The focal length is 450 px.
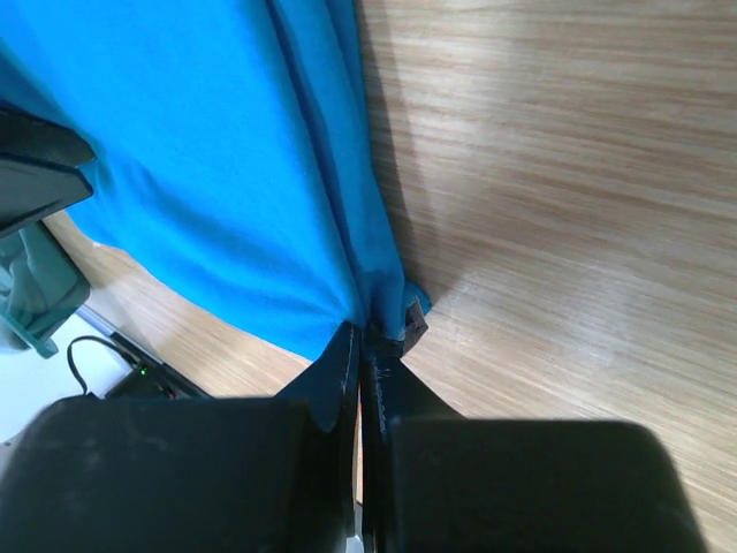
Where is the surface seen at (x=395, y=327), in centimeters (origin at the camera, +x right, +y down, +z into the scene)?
(0.8, 1.6, 13.9)

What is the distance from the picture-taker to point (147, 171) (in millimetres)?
174

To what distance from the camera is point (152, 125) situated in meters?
0.152

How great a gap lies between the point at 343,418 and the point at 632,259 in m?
0.073

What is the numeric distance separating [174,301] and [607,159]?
327mm

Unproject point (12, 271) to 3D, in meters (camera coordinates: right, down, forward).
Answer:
(-0.368, -0.005, 0.459)

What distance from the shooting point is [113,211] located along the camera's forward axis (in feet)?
0.681

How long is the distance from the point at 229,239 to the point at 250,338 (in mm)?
147

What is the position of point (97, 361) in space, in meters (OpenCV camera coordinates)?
(-0.387, 0.121, 0.634)

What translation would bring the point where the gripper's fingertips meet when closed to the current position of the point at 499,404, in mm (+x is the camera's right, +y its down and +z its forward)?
(51, 30, 19)

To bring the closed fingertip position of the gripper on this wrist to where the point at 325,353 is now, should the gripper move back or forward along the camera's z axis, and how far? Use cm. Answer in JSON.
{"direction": "back", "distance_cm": 3.8}

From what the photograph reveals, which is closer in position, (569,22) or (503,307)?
(569,22)

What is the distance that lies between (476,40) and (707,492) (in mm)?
142

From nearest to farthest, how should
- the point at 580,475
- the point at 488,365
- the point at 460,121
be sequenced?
the point at 580,475 < the point at 460,121 < the point at 488,365

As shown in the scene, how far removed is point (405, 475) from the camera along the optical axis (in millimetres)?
31

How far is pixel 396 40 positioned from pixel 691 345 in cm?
9.7

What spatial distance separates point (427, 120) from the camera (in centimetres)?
10.8

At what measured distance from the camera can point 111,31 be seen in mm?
135

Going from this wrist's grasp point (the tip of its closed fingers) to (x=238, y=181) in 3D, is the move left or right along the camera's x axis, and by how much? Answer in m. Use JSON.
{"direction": "left", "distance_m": 0.038}

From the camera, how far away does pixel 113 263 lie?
0.387 meters

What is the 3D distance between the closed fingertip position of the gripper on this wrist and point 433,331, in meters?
0.029

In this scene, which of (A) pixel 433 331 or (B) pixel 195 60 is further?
(A) pixel 433 331

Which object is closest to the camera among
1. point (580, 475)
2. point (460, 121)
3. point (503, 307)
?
point (580, 475)

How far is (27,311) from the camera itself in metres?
0.460

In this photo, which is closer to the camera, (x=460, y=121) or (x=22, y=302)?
(x=460, y=121)

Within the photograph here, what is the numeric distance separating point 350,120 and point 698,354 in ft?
0.327

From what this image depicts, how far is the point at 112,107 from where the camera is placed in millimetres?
162
